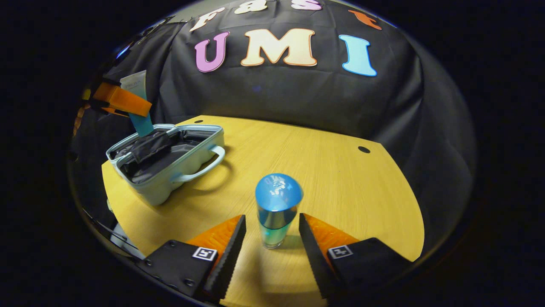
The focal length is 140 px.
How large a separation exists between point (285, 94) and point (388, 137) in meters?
0.65

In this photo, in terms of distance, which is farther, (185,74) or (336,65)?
(185,74)

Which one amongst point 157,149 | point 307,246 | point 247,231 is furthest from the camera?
point 157,149

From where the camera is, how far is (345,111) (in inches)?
22.92

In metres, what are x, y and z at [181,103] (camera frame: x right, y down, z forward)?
(-0.693, -0.460, 0.799)

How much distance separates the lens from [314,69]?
50.9 centimetres

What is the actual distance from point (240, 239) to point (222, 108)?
2.670ft

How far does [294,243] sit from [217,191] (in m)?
0.20

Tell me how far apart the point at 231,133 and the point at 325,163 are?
1.319ft

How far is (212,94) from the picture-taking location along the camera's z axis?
27.73 inches

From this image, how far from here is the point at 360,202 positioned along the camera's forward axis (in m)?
0.26

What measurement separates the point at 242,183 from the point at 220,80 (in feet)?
2.30

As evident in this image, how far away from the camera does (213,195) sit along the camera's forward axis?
273 millimetres

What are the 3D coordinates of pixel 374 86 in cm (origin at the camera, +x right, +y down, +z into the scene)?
(51.4, -39.9, 44.9)

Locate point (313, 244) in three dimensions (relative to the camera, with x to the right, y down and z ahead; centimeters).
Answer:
(3.4, 8.1, 8.7)

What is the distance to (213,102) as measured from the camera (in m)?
0.73

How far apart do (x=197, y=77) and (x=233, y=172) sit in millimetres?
800

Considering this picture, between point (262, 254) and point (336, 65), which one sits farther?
point (336, 65)

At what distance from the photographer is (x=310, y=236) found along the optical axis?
99 millimetres

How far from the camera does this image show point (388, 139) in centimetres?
57.5

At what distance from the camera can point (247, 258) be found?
0.16 meters

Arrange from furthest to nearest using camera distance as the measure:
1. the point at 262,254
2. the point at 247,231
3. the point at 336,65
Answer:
the point at 336,65, the point at 247,231, the point at 262,254

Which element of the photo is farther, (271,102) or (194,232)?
(271,102)
